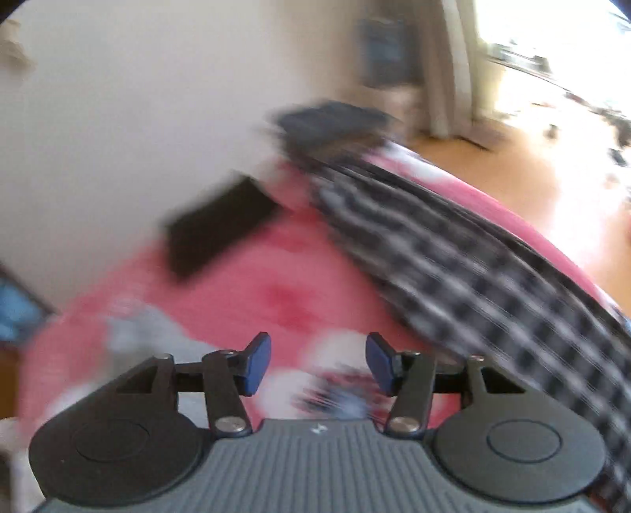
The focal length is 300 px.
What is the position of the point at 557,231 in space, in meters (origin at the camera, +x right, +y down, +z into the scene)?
(1.105, -0.165, 1.008)

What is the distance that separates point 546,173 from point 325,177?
4.689 feet

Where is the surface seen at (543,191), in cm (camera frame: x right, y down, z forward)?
(117.6, -39.7, 115.2)

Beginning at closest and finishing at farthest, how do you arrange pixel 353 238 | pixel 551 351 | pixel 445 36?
pixel 551 351
pixel 353 238
pixel 445 36

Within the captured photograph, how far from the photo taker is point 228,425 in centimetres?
5.9

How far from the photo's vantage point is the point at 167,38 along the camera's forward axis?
0.942m

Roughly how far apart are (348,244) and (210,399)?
47.1 cm

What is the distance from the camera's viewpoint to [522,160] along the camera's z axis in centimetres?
130.3

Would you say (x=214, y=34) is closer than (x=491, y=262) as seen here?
No

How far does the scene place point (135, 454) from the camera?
1.68 inches

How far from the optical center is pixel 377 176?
60.9 centimetres

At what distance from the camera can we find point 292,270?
1.808 ft

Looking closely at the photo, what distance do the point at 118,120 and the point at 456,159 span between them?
1.811m

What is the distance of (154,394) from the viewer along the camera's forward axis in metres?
0.066

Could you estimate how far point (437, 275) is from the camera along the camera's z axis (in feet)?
1.445

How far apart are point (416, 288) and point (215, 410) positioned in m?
0.414

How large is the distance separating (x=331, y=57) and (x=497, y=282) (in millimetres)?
1629

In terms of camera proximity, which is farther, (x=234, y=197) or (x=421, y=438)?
(x=234, y=197)

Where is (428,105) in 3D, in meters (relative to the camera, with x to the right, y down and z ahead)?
(0.661, -0.961, 1.453)

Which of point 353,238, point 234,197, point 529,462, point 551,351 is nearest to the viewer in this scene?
point 529,462

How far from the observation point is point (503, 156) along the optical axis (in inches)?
53.44

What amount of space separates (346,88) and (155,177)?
1260 millimetres

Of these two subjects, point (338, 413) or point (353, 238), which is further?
point (353, 238)
